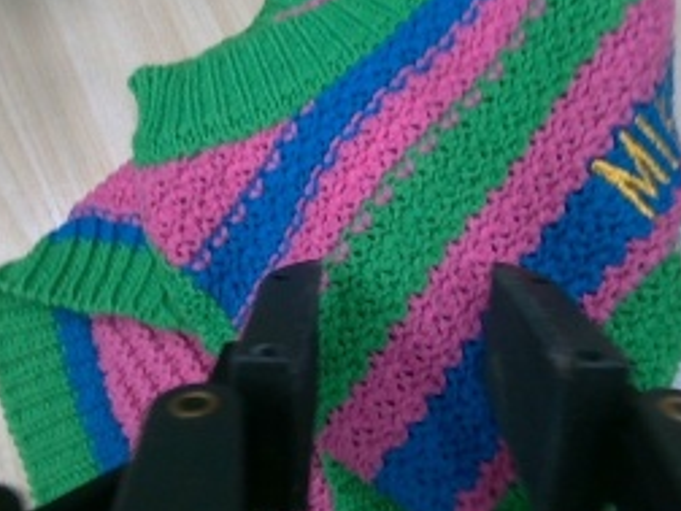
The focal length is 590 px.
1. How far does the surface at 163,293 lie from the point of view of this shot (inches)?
approx. 4.7 inches
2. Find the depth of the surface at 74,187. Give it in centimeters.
approx. 15.4 centimeters
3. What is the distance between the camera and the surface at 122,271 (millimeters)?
approx. 124 millimeters
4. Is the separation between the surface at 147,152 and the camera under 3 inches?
nope
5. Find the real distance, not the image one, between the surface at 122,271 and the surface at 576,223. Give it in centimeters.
approx. 9.0 centimeters
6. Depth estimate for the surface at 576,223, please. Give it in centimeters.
approx. 10.2 centimeters
